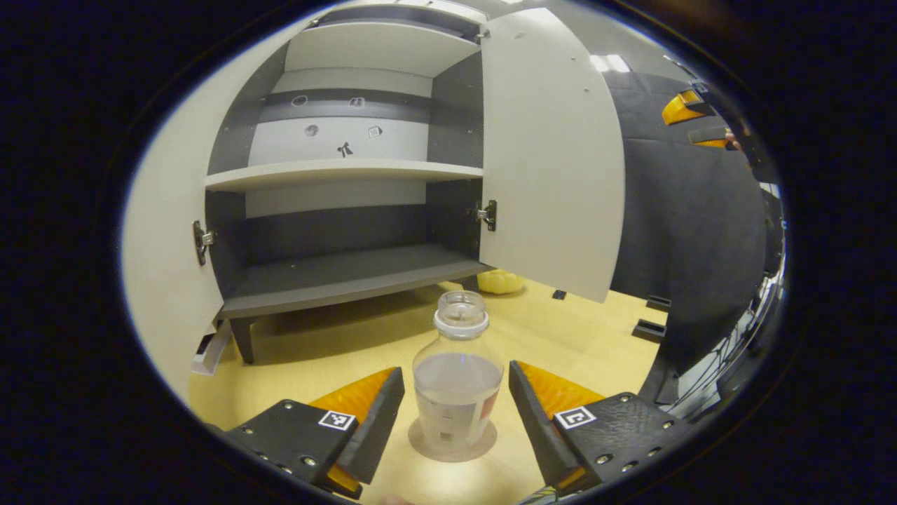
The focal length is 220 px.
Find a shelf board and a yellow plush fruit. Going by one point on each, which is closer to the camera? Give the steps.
Shelf board: pixel (288, 172), depth ~ 22.3 cm
Yellow plush fruit: pixel (496, 281), depth ~ 55.9 cm
Depths: 22.3 < 55.9
Closer to the camera: shelf board
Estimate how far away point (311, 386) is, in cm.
26.8
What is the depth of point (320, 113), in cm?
39.3
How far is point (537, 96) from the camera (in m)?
0.267
